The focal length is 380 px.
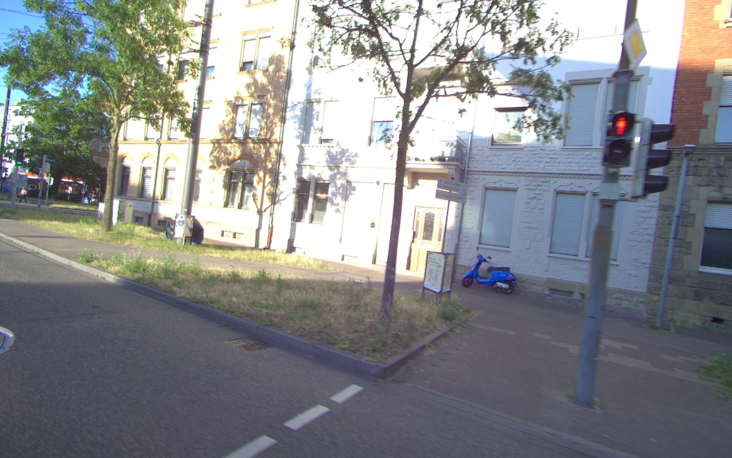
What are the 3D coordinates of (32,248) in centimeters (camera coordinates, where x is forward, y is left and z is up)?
(969, 864, -23)

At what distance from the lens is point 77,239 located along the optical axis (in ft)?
38.2

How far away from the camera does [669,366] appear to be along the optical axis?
6.22m

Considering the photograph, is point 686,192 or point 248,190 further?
point 248,190

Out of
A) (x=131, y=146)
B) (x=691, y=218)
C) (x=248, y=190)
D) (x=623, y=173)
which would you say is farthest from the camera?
(x=131, y=146)

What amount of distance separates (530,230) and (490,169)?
2534 millimetres

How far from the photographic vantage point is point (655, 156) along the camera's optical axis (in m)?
3.98

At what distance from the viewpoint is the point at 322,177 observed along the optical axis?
17.2m

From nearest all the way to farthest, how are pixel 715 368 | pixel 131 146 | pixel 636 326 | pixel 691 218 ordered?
pixel 715 368 → pixel 636 326 → pixel 691 218 → pixel 131 146

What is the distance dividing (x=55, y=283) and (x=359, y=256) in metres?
10.8

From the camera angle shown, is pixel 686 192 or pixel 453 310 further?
pixel 686 192

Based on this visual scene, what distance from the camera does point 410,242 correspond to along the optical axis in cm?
1512

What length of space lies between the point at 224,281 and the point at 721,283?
13.1 metres

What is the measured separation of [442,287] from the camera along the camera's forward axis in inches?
335

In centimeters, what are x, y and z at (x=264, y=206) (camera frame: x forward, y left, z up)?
(1861, 509, 157)

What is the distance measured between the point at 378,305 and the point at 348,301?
24.0 inches

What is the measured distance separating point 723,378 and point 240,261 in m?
11.3

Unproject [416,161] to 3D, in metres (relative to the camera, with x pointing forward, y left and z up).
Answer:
(15.00, -1.93, 2.99)

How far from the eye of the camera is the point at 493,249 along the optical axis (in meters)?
13.5

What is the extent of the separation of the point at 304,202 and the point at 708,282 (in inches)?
634

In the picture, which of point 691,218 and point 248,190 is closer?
point 691,218

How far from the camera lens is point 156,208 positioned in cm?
2290

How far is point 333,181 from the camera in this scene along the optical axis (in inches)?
665
